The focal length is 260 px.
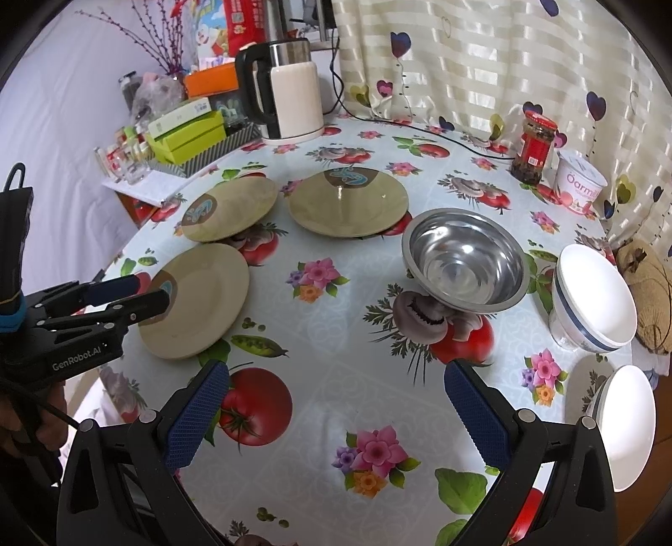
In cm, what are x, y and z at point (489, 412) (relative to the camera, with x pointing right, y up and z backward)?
(5.2, -4.2, -6.8)

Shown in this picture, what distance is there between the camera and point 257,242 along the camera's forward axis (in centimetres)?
29.6

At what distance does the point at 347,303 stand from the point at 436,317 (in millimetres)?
82

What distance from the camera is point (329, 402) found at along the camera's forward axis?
18.3cm

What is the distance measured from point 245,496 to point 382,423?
122 mm

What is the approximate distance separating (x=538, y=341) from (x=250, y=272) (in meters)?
0.304

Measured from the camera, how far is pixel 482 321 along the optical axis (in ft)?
0.686

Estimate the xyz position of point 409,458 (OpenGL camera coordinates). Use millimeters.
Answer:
(53, -124, -151)

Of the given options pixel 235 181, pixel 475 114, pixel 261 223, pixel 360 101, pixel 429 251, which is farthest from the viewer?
pixel 360 101

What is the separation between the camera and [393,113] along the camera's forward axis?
1.714 feet

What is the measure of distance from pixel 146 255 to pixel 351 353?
33.4 centimetres

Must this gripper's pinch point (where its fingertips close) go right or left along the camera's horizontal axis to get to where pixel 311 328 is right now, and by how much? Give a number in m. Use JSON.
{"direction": "left", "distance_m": 0.022}

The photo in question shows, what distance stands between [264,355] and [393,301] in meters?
0.125

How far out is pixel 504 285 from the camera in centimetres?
20.7

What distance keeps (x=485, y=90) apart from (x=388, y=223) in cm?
43.6

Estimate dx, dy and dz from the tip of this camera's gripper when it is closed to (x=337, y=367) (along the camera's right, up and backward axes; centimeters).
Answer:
(0.1, -2.9, -7.1)

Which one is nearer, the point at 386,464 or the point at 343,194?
the point at 386,464

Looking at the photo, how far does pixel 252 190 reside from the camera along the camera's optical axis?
1.146 ft

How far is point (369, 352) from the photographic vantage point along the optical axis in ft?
0.673

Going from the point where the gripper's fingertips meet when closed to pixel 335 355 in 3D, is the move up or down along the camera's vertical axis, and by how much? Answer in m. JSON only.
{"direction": "down", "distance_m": 0.021}

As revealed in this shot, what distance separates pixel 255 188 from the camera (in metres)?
0.349

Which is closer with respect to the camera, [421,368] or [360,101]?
[421,368]

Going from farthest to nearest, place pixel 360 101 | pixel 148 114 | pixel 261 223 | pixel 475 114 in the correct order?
pixel 148 114 → pixel 360 101 → pixel 475 114 → pixel 261 223

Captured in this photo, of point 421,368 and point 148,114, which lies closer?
point 421,368

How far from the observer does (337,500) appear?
5.35 inches

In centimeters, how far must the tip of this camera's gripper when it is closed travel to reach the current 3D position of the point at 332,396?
7.5

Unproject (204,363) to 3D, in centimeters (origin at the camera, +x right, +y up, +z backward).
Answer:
(-12.1, -7.1, -20.9)
